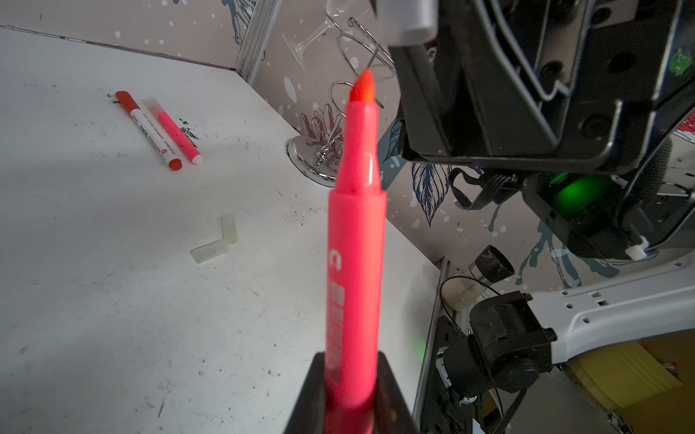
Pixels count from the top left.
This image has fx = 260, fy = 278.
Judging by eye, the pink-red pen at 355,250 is 60 mm from the camera.
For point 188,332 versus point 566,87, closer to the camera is point 566,87.
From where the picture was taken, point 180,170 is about 352 mm away.
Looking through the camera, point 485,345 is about 312 mm away.
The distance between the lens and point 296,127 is 726 mm.
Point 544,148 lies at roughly 91 mm from the camera.
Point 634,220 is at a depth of 163 mm.
